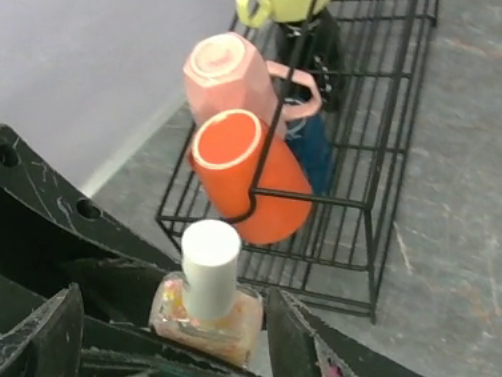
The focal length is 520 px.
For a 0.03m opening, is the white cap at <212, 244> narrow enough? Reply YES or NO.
YES
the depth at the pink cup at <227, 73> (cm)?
Roughly 42.9cm from the viewpoint.
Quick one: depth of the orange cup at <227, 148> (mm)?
Estimated at 401mm.
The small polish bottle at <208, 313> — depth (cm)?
Depth: 15.7cm.
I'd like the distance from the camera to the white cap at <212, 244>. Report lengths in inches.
Somewhere near 5.5in.
